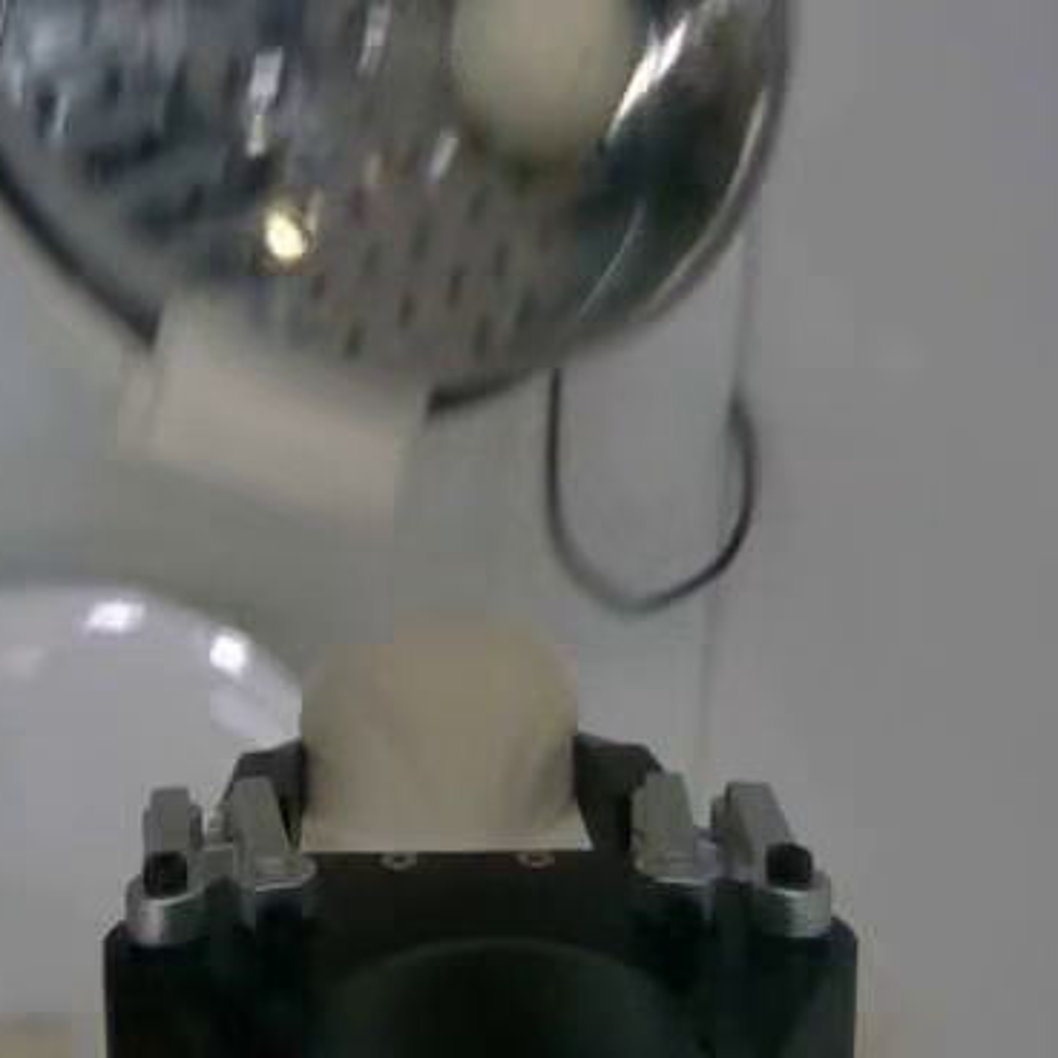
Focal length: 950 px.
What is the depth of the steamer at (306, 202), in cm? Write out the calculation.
Physical size ~ 25.1 cm
Opposite edges: (4, 202), (748, 202)
Size in pixels = 748 - 4 = 744 px
Distance = focal length * physical size / size in pixels = 950 * 25.1 / 744 = 32.0 cm
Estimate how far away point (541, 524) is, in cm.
54.2
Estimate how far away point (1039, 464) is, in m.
0.691
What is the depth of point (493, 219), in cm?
37.4
